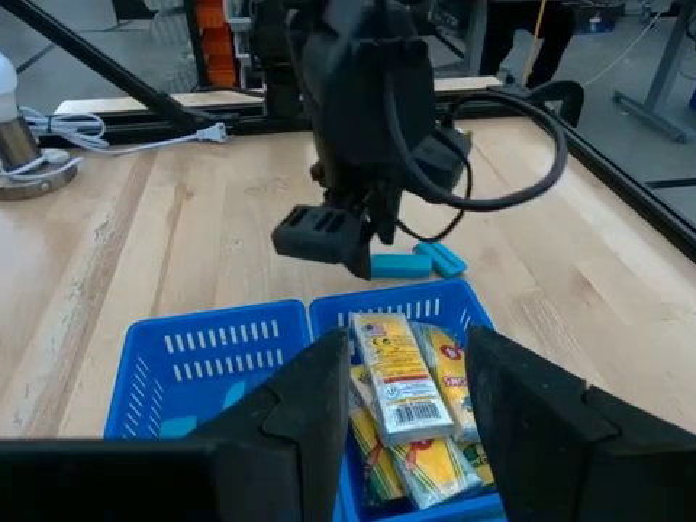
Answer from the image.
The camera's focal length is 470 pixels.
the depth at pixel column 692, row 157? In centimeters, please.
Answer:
245.9
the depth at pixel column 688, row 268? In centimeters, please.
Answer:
42.5
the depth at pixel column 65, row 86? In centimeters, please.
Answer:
302.8
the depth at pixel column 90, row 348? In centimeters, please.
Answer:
36.7
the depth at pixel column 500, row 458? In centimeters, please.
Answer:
8.4
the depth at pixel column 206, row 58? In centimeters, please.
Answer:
266.2
